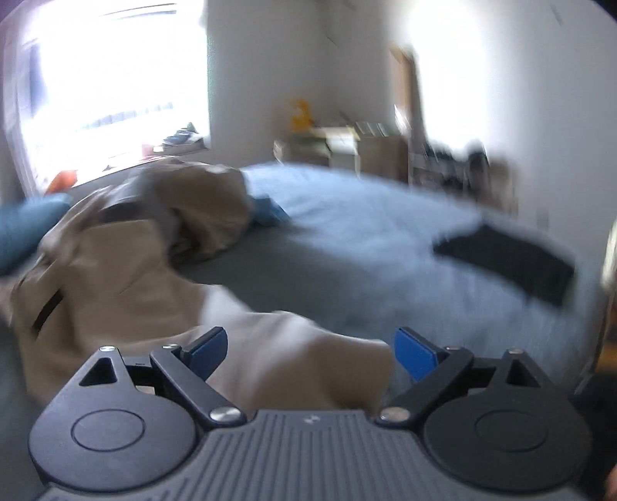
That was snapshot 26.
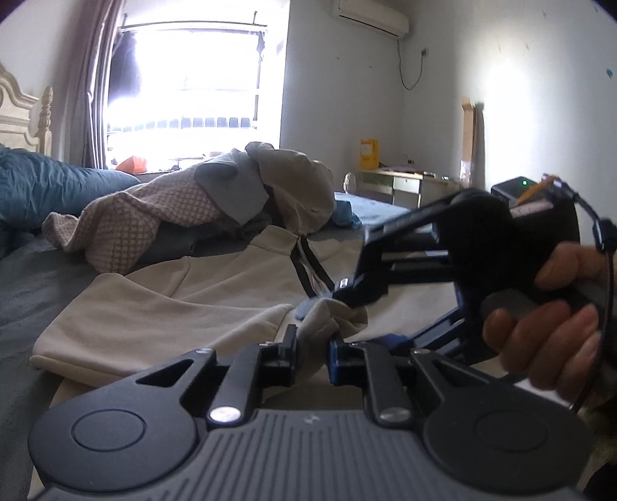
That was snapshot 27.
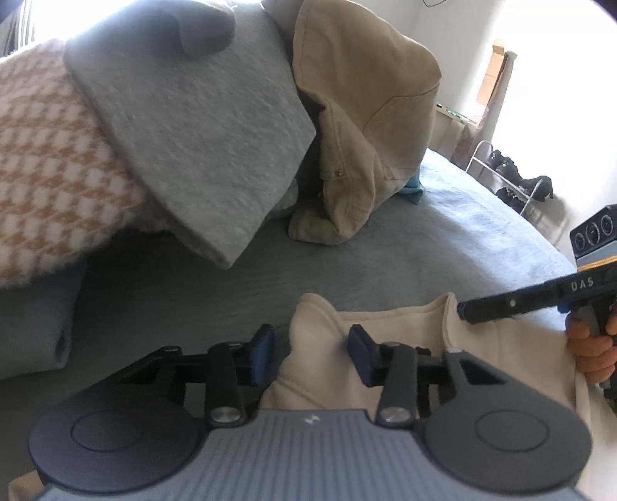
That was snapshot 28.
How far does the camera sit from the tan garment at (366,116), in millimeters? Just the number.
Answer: 193
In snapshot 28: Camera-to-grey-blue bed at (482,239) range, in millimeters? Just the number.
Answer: 370
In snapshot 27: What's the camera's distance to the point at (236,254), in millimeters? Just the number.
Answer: 464
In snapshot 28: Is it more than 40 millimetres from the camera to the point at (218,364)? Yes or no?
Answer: yes
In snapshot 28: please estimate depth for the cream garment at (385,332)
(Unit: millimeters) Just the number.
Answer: 166
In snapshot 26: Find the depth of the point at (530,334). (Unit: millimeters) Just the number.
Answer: 309
